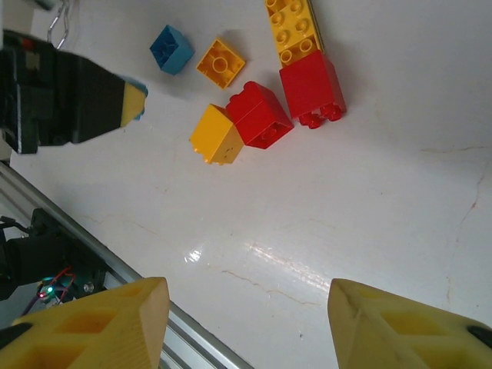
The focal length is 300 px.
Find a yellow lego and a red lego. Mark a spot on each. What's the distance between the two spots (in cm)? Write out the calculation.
Yellow lego: pixel (216, 138), depth ~ 24.7 cm
Red lego: pixel (310, 81), depth ~ 20.4 cm
Difference in the image plane ~ 7.5 cm
Depth difference = 24.7 - 20.4 = 4.3 cm
Distance = sqrt(difference in the image plane**2 + depth difference**2) = sqrt(7.5**2 + 4.3**2) = 8.6 cm
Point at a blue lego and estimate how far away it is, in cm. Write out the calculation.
Location: (171, 49)
Edges: (159, 67), (183, 35)
Apparent size = sqrt((183 - 159)**2 + (67 - 35)**2) = 40 px
Actual size ~ 4.0 cm
Depth = focal length * actual size / apparent size = 300 * 4.0 / 40 = 30.0 cm
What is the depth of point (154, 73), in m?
0.337
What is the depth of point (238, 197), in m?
0.273
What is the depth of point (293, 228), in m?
0.244
